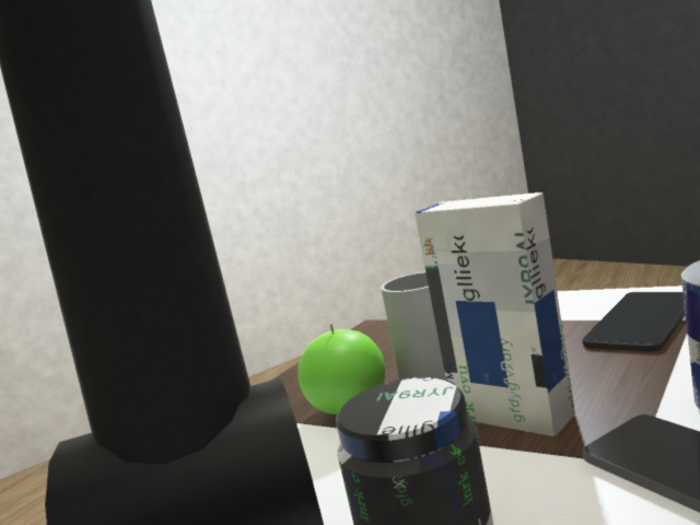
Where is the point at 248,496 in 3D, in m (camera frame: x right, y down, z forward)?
(-0.035, 0.080, 0.218)

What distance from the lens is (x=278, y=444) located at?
22.7 centimetres

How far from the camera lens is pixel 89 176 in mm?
226

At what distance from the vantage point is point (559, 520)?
1.264 feet

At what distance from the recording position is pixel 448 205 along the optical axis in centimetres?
50.6

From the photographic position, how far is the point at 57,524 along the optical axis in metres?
0.21

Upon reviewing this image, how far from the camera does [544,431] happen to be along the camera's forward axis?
0.48 m

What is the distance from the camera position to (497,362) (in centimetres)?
49.4

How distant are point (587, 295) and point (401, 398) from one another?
52.6cm

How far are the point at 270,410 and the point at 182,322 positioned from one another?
0.153 feet

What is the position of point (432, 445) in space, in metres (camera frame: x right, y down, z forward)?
(0.040, 0.090, 0.306)

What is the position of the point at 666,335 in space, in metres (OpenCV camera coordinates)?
(0.308, 0.071, 0.599)

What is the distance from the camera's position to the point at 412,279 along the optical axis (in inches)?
24.84

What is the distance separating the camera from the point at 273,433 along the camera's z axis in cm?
22.8

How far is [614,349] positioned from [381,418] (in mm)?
376

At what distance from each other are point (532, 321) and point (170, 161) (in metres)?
0.31

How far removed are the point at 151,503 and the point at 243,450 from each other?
0.112 ft
